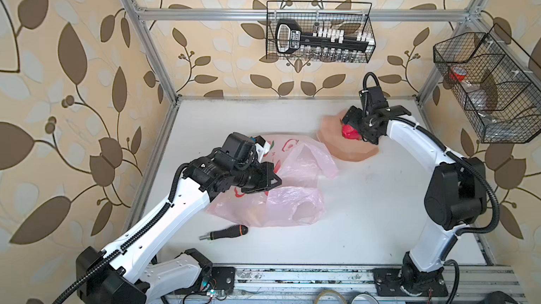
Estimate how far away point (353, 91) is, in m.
1.23
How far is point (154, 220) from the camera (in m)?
0.44
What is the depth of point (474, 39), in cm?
93.7
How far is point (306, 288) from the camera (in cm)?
74.4
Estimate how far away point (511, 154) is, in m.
0.78
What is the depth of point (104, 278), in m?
0.38
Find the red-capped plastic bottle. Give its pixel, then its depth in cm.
(487, 112), 86.9 cm
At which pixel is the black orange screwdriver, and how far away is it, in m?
(233, 231), 0.820 m
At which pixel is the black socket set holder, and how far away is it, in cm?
(290, 38), 85.5 cm
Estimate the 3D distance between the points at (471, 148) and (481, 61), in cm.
30.9
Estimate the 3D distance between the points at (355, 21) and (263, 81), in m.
0.47
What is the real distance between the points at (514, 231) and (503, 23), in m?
0.63
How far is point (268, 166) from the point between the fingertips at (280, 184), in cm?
11.0
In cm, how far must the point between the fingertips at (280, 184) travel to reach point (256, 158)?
13.7
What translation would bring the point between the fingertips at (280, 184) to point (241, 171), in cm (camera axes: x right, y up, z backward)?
-9.1, 5.9, 11.9
